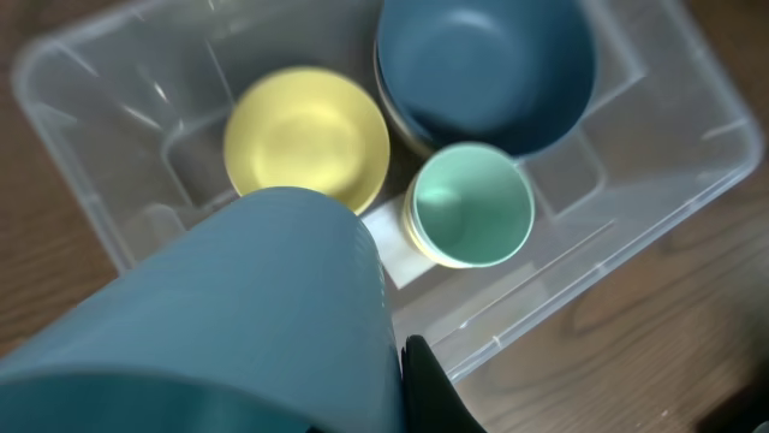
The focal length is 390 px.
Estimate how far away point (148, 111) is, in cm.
31.8
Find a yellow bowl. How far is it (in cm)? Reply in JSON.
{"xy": [305, 134], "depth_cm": 32.8}
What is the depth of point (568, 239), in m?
0.381
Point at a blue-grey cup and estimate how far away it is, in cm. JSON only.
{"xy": [489, 64], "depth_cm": 34.5}
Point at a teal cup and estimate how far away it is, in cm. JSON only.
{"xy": [471, 197], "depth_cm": 31.1}
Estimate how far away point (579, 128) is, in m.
0.394
